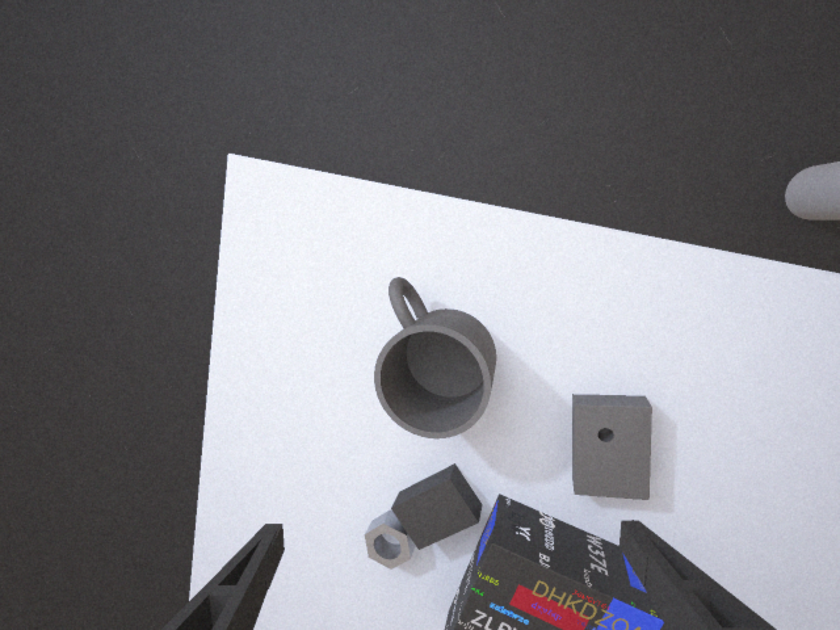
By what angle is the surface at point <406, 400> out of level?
approx. 89 degrees

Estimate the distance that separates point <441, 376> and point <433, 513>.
approx. 11.2 centimetres

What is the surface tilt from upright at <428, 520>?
approx. 90 degrees

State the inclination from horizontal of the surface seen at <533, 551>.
approx. 90 degrees

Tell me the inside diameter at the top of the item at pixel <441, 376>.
approx. 7.1 centimetres

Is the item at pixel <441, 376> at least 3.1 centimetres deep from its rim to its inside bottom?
yes

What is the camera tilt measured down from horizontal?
approx. 72 degrees

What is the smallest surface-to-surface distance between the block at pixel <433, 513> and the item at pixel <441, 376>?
approx. 5.4 centimetres

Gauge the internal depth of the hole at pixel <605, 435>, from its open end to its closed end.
approx. 1.5 centimetres

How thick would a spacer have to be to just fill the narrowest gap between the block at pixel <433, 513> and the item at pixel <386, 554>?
approx. 0.5 centimetres

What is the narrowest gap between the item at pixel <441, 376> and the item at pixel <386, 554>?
approx. 11.5 centimetres

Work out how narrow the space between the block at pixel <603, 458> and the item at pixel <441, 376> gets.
approx. 6.0 centimetres

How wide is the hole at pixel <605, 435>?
approx. 1.1 centimetres

